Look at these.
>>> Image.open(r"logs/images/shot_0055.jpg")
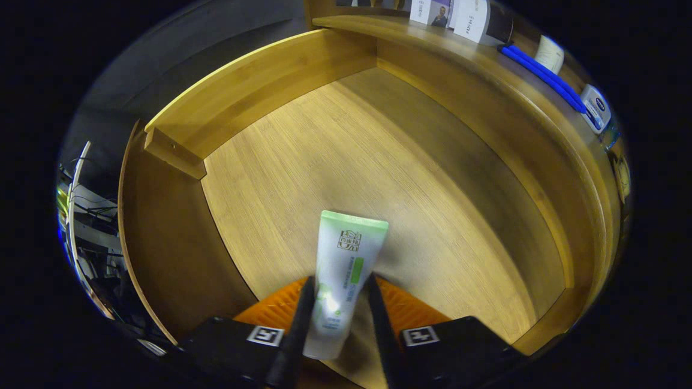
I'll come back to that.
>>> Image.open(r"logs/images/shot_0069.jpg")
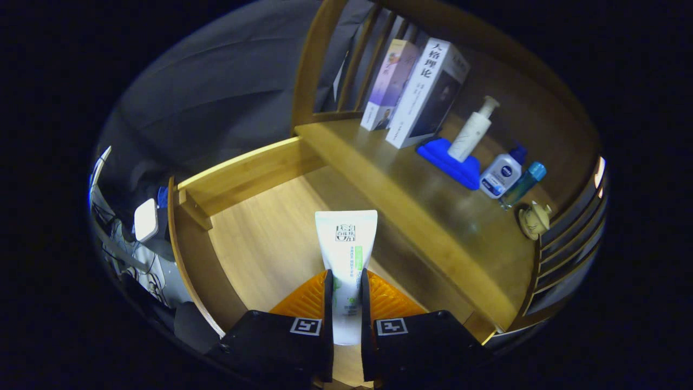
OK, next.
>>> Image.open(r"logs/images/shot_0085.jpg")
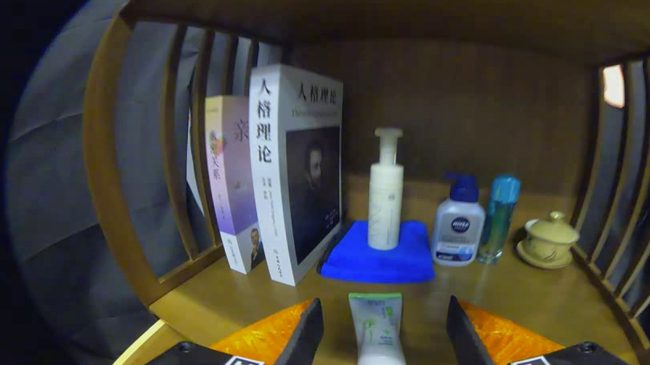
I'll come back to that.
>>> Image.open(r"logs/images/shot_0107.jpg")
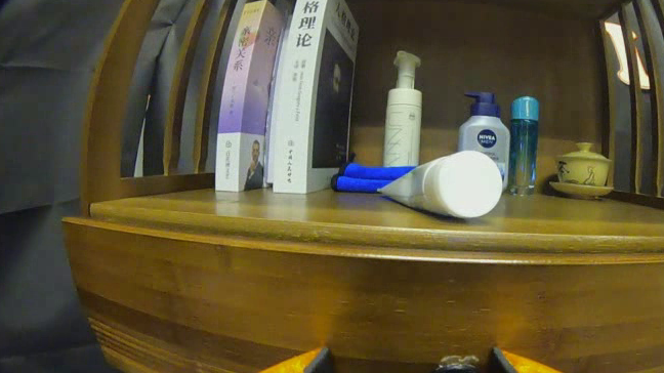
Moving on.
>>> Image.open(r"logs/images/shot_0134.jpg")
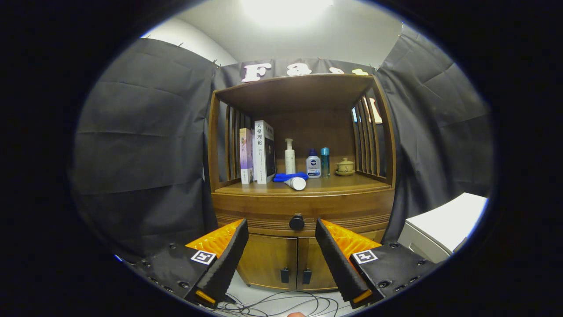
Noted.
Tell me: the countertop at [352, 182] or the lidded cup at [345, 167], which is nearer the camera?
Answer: The countertop.
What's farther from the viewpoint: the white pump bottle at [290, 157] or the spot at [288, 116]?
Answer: The spot at [288, 116].
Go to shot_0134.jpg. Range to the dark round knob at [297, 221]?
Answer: Approximately 32.9 cm.
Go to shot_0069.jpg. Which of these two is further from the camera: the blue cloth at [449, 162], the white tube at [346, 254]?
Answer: The blue cloth.
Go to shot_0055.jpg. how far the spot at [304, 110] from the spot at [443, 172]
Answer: Approximately 17.8 cm.
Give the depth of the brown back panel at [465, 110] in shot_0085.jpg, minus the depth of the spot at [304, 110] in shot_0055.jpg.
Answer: 12.4 cm.
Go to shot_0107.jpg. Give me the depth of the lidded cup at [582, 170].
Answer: Approximately 32.5 cm.
